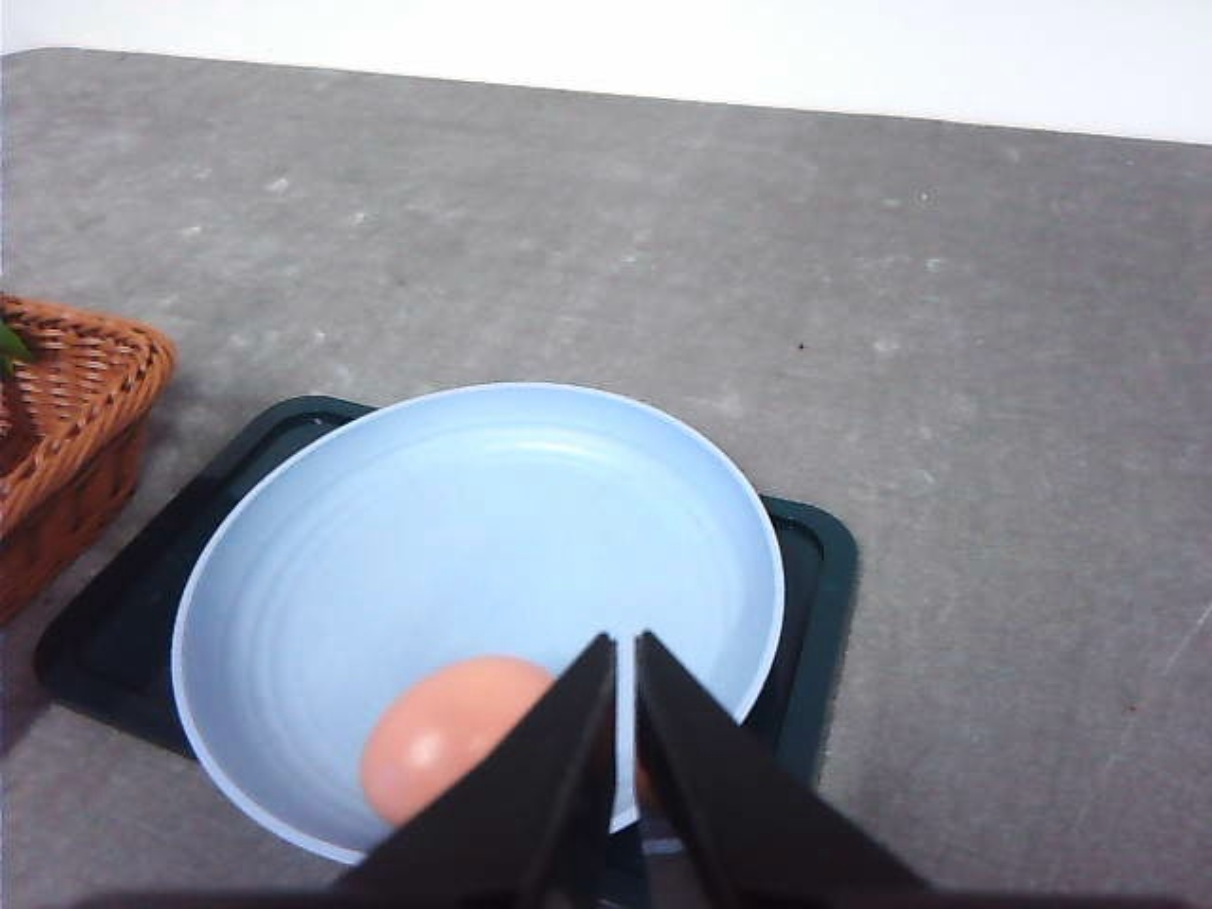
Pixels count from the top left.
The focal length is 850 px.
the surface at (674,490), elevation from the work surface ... 1.6cm
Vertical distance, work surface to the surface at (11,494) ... 6.1cm
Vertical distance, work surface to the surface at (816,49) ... 4.1cm
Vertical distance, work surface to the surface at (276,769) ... 1.7cm
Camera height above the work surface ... 25.8cm
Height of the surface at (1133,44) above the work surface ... 5.8cm
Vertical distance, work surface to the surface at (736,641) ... 1.9cm
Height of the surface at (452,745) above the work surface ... 4.7cm
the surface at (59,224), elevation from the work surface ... 0.0cm
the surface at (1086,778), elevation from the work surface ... 0.0cm
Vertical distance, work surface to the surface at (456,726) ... 4.7cm
